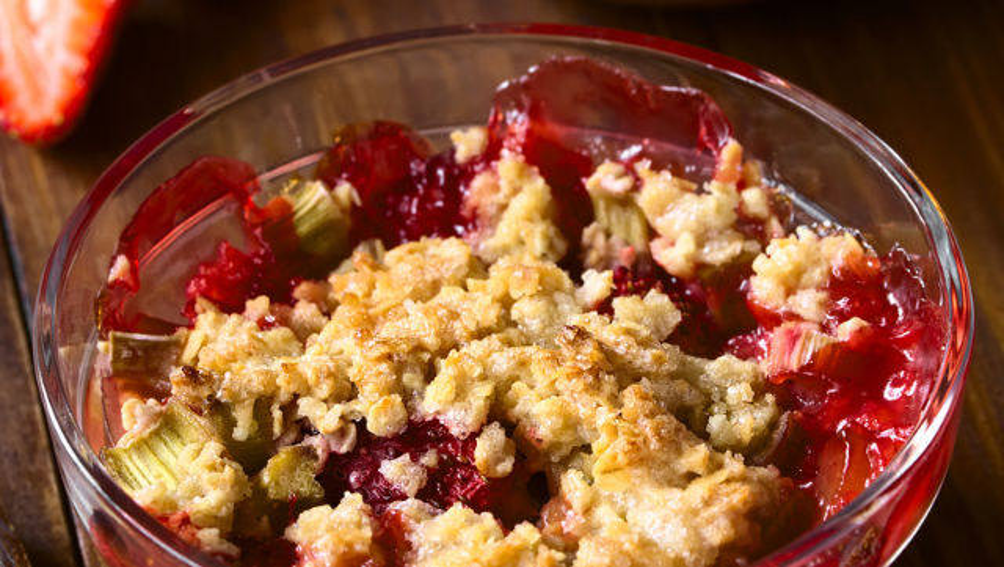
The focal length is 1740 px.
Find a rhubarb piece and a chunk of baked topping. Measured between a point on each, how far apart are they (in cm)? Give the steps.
Rhubarb piece: at (157, 448), depth: about 23.4 cm
Chunk of baked topping: at (802, 272), depth: about 25.5 cm
Difference in the image plane: about 9.3 cm
Depth difference = 25.5 - 23.4 = 2.1 cm
Total distance = sqrt(difference in the image plane^2 + depth difference^2) = sqrt(9.3^2 + 2.1^2) = 9.5 cm
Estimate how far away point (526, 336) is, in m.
0.24
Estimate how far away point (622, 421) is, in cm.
22.7
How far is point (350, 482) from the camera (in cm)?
23.3
